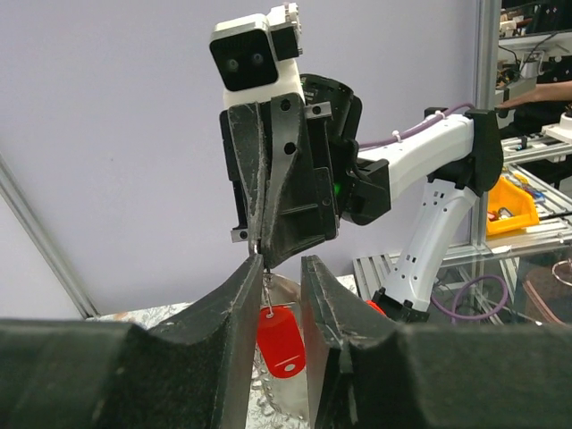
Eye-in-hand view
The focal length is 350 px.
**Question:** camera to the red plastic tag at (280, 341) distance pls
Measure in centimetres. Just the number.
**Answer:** 16.1

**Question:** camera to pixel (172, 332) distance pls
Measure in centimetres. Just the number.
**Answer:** 6.8

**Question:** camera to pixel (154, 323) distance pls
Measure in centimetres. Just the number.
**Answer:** 83.2

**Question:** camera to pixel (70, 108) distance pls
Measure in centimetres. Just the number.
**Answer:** 70.2

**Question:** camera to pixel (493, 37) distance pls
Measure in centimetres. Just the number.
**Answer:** 61.4

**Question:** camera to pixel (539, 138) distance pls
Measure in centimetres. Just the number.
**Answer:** 121.7

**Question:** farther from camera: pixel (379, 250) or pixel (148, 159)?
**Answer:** pixel (379, 250)

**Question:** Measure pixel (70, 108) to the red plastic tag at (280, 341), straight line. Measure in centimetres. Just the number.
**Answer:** 75.4

